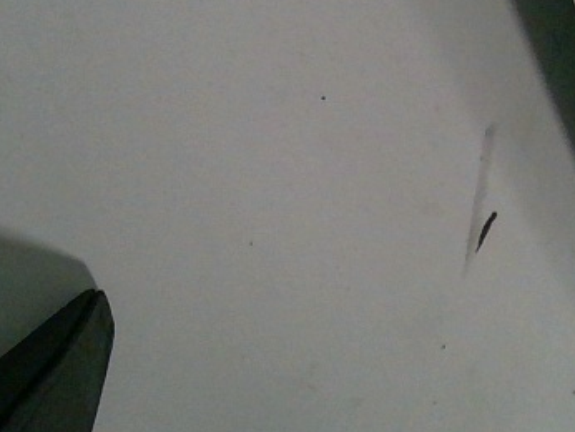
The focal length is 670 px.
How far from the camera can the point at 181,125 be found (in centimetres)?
10.7

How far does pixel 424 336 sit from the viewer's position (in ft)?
0.556

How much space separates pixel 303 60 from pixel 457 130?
5.9cm

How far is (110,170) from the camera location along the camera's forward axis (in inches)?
3.94

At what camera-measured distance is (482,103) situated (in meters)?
0.174

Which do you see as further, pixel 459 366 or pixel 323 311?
pixel 459 366

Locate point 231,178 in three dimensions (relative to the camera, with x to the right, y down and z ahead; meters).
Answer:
(-0.010, -0.007, 0.116)

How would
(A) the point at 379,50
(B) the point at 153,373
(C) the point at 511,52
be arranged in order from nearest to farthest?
(B) the point at 153,373 → (A) the point at 379,50 → (C) the point at 511,52

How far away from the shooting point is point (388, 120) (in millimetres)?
145

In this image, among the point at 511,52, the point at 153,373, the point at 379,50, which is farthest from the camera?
the point at 511,52

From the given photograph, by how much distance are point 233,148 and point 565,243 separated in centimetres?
15.4

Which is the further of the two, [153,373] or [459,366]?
[459,366]

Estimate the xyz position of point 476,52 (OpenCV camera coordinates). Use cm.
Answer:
(4.9, -4.3, 16.8)

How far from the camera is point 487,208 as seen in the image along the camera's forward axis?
18.3 cm

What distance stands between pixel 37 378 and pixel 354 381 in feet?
0.277

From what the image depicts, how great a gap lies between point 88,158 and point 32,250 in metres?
0.015

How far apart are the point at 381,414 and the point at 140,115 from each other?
0.316 ft

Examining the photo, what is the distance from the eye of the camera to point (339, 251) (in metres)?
0.140

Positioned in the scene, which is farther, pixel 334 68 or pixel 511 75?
pixel 511 75

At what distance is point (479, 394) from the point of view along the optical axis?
0.642ft

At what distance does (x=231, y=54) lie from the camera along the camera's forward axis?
0.111m

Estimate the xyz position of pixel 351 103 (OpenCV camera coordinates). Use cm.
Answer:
(1.3, -2.3, 13.5)

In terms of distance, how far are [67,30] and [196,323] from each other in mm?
53
